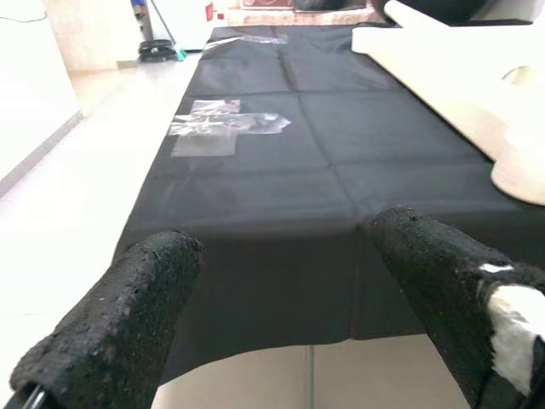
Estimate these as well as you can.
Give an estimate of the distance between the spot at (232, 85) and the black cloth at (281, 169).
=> 0.237 m.
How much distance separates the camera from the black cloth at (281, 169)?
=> 0.285 m.
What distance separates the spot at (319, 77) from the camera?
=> 0.500 m.
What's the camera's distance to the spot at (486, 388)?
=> 0.064 m.
